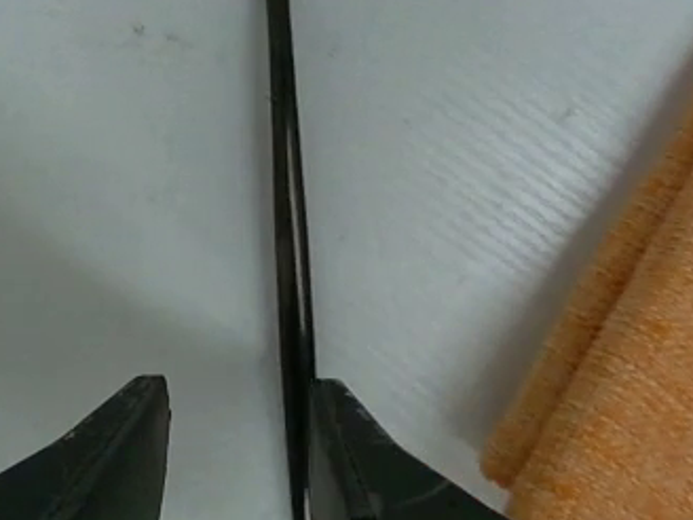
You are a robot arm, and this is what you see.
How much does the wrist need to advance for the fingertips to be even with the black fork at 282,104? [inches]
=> 2.1
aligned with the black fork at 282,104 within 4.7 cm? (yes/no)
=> Yes.
